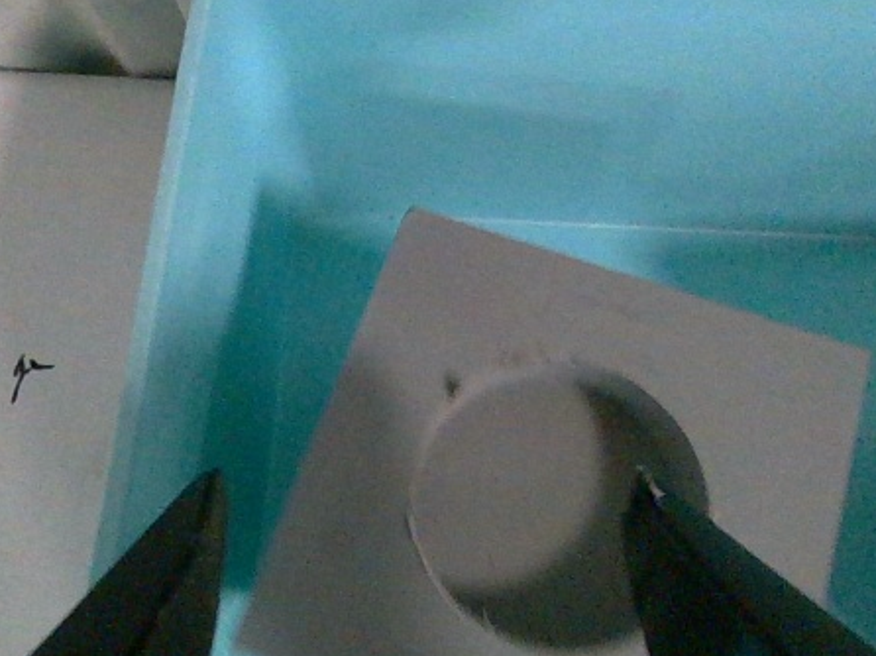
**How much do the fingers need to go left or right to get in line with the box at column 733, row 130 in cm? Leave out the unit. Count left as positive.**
-9.2

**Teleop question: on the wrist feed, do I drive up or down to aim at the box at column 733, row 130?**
up

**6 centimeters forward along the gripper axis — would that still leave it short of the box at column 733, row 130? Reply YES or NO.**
YES.

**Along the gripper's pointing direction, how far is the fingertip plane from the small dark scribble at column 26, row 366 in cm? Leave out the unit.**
12.6

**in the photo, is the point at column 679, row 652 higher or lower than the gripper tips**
Lower.

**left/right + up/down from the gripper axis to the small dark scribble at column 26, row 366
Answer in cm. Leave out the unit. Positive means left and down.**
10.6, 6.7

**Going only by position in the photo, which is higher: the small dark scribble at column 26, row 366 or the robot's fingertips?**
The small dark scribble at column 26, row 366.

